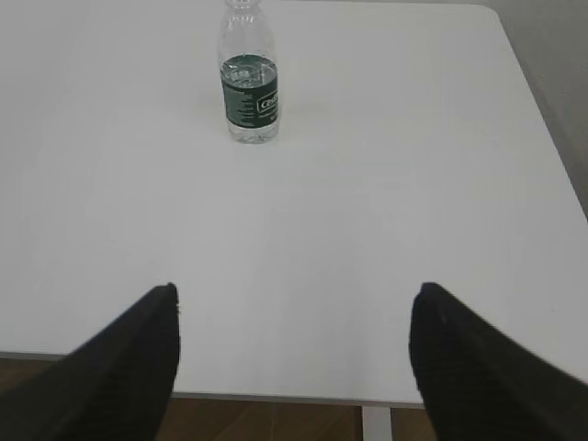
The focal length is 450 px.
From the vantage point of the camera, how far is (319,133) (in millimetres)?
533

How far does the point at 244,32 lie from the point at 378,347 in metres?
0.31

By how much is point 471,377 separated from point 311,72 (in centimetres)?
56.2

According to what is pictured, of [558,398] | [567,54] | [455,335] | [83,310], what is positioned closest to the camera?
[558,398]

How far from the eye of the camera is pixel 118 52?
62.4 centimetres

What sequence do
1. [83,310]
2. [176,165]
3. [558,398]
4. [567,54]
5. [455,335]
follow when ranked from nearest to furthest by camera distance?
[558,398], [455,335], [83,310], [176,165], [567,54]

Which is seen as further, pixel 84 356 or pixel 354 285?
pixel 354 285

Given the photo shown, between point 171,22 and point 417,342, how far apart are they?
676mm

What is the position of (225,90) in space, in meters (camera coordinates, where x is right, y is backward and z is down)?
(-0.074, -0.471, -0.119)

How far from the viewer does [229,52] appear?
0.44 m

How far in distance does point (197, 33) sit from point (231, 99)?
0.795 ft

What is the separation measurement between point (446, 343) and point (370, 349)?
29.0 centimetres

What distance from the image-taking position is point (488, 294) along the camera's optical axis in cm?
40.3

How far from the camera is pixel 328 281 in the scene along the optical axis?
408 mm

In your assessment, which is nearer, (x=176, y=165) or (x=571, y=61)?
(x=176, y=165)

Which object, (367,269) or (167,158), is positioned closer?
(367,269)

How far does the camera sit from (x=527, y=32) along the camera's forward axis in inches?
29.85

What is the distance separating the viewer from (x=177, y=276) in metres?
0.41

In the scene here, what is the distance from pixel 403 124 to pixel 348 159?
92 millimetres

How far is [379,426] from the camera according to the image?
37.6cm

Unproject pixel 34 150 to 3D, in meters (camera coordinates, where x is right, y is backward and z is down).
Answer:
(-0.291, -0.505, -0.060)

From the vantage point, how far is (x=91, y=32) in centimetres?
65.3

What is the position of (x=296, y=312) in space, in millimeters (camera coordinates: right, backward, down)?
(0, -389, 94)
